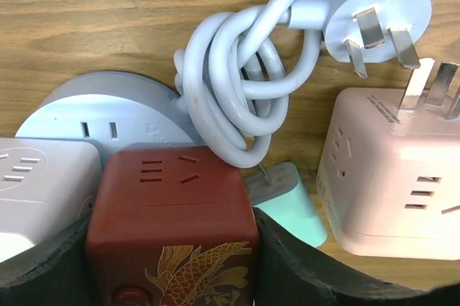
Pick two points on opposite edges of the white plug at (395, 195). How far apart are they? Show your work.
Physical size ≈ 7.4 cm
Opposite edges: (395, 89), (395, 256)
Apparent size = 256 − 89 = 167 px
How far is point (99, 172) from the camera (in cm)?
15.7
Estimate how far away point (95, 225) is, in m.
0.11
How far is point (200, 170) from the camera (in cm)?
13.6
